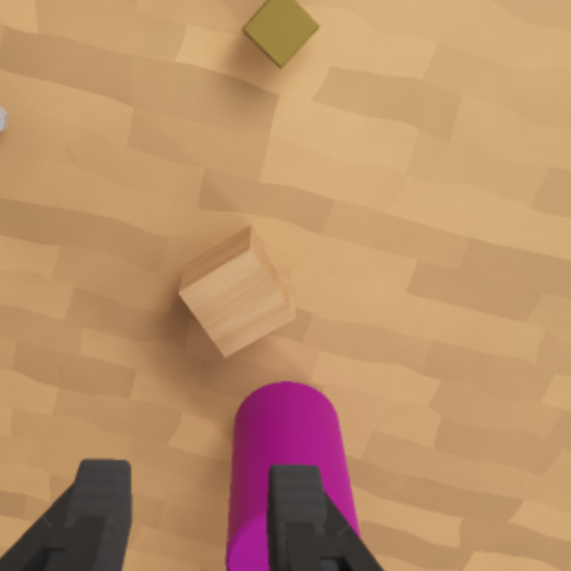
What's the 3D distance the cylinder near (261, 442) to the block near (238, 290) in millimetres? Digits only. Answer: 57
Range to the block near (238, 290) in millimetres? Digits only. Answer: 256
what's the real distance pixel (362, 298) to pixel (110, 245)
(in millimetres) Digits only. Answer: 103
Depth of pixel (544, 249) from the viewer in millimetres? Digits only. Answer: 287
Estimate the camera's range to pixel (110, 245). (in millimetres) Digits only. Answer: 280
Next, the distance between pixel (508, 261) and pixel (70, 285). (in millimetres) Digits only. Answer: 174
